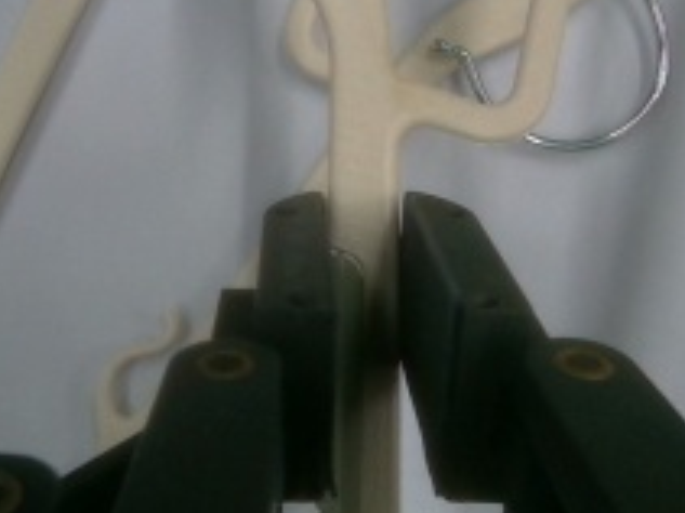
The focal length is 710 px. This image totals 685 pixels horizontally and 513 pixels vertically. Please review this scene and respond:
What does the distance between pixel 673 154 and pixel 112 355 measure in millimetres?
135

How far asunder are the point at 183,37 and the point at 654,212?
0.115 metres

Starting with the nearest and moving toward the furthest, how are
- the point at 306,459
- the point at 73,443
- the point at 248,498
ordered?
the point at 248,498 < the point at 306,459 < the point at 73,443

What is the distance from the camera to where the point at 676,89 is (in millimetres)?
166

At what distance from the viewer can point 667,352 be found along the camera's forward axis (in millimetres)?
164

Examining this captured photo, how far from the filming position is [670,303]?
16.4 cm

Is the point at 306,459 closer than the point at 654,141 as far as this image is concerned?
Yes

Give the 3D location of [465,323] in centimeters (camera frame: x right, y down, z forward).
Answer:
(1.2, 0.7, 7.3)

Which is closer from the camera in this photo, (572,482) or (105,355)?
(572,482)

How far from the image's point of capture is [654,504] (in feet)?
0.175

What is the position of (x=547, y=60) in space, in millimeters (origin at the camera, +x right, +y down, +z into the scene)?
(44, -42, 151)

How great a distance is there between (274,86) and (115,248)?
0.169ft

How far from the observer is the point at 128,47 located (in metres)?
0.157

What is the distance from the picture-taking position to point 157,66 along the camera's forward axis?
157 mm

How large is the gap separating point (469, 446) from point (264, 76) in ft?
0.351

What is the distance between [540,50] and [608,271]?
5.2 cm

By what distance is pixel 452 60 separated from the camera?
0.522ft

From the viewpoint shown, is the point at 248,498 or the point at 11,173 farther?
the point at 11,173

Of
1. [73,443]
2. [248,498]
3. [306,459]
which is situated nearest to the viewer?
[248,498]

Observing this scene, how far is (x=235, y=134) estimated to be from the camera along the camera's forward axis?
158mm

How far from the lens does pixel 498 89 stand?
0.533 feet

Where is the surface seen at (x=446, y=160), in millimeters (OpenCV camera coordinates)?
(23, -22, 161)

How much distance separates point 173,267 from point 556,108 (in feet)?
0.310
